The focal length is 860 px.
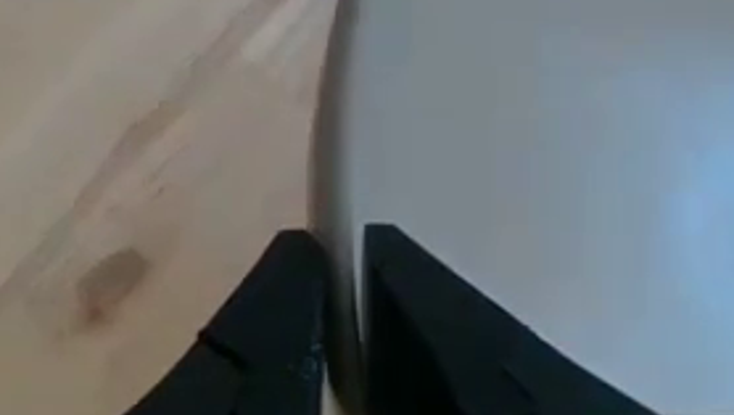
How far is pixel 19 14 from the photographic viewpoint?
32.5 cm

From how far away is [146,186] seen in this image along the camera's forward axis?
12.97 inches

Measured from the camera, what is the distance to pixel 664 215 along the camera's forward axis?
0.548 ft

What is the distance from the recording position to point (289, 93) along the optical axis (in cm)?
36.2

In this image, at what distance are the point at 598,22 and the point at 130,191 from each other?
21.6cm

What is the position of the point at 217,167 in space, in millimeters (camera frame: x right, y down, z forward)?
(-61, -16, 342)

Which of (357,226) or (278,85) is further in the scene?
(278,85)

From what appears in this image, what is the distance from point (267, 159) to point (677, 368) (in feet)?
0.714

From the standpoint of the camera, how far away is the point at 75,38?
0.332 meters

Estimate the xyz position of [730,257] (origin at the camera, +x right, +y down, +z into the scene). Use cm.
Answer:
(6.9, 0.9, 17.7)

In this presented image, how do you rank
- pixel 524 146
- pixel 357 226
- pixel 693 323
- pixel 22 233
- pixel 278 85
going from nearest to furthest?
pixel 357 226
pixel 524 146
pixel 693 323
pixel 22 233
pixel 278 85

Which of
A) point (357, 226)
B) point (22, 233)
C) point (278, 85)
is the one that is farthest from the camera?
point (278, 85)

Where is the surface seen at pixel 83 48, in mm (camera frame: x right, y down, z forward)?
(-115, -64, 332)

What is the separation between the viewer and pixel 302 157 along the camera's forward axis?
14.09 inches

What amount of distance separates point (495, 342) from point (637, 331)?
8.8cm

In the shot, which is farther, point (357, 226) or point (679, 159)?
point (679, 159)

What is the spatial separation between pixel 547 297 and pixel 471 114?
1.26 inches

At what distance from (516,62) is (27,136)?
0.231m

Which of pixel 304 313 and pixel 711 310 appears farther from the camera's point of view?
pixel 711 310

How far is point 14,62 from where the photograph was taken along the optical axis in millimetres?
320

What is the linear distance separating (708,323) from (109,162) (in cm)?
22.9

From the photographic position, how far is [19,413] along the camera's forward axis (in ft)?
0.962

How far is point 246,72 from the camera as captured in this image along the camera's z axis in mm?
357
